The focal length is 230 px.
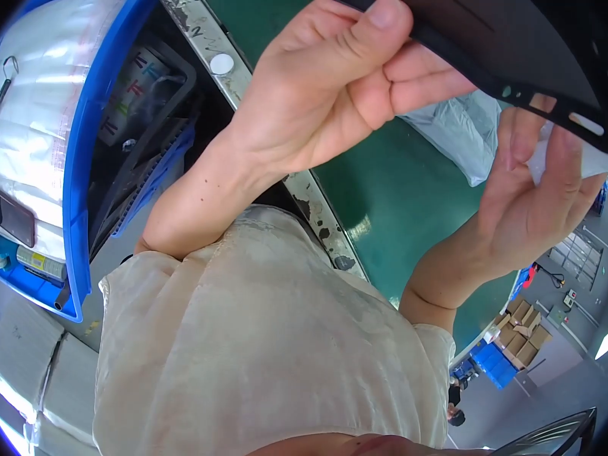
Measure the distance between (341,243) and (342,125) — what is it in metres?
0.302

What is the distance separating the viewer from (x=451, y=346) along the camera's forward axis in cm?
23.4

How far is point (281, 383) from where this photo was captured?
0.142 m

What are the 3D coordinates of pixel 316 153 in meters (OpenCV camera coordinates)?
(0.007, -0.041, 0.123)

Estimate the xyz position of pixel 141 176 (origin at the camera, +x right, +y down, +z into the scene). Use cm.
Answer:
(-45.2, -14.6, 52.3)

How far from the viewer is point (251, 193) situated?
16.5cm

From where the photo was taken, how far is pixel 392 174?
390 millimetres

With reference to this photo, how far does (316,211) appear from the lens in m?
0.356

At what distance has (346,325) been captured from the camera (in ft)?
0.707

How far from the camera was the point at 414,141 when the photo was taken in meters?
0.360

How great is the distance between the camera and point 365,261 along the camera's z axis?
0.466 metres

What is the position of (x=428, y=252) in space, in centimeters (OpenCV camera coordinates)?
(15.3, 3.0, 25.7)

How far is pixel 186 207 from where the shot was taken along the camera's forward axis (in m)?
0.176
